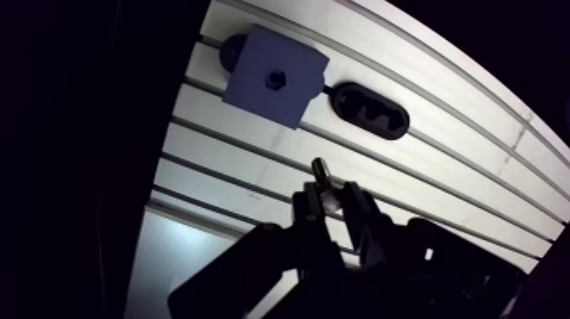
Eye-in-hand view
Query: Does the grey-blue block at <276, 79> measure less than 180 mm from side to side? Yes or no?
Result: Yes.
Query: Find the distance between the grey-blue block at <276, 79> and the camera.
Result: 291 mm.
